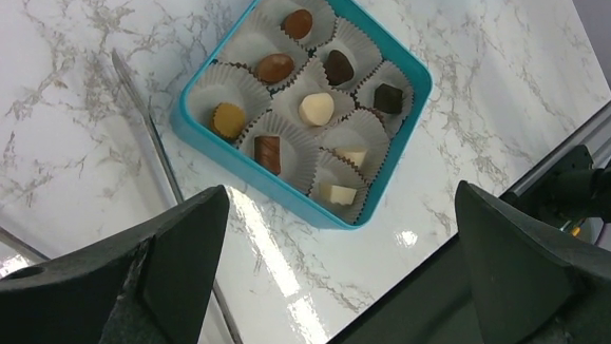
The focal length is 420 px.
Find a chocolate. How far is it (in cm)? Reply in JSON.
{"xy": [317, 109], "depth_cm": 38.9}
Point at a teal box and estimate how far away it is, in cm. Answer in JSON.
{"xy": [245, 170], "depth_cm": 33.0}
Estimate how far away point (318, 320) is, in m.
0.378
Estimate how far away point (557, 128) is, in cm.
60.5
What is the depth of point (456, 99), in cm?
51.0
